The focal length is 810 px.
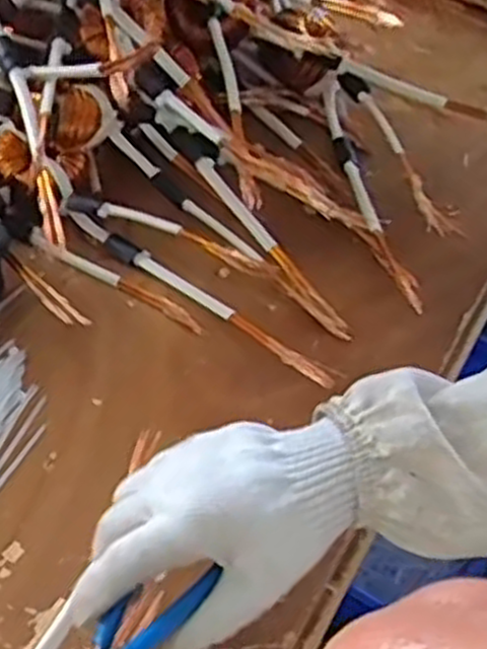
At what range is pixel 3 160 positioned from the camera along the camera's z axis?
0.68 m

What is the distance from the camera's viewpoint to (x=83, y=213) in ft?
2.21

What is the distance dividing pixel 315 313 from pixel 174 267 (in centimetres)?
12.3

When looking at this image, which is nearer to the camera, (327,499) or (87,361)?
(327,499)

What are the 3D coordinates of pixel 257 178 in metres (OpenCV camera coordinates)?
(0.010, -0.117, 0.682)

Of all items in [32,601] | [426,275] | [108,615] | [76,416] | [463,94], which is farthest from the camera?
[463,94]

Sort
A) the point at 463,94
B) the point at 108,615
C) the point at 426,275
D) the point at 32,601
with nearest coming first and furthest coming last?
the point at 108,615
the point at 32,601
the point at 426,275
the point at 463,94

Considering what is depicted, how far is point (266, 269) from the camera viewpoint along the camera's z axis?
2.144ft

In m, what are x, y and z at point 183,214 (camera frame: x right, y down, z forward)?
(-0.051, -0.090, 0.686)

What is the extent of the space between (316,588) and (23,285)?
32.6 centimetres

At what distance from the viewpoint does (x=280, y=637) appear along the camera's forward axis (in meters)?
0.49

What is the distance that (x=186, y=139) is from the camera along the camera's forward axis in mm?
696

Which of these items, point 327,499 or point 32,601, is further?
point 32,601

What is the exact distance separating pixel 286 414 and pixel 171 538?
9.16 inches

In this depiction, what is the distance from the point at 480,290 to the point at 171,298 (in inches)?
9.78

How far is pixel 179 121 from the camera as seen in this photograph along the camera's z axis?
2.188 feet

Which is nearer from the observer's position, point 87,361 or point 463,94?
point 87,361

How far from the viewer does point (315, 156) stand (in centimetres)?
75.5

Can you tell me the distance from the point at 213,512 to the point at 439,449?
0.364 feet

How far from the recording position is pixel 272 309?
2.132 feet

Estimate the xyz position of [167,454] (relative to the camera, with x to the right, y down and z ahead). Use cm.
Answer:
(-3.9, 6.8, 41.8)

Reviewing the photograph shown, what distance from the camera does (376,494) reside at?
0.39 meters

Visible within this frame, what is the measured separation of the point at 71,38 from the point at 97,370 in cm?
27.9
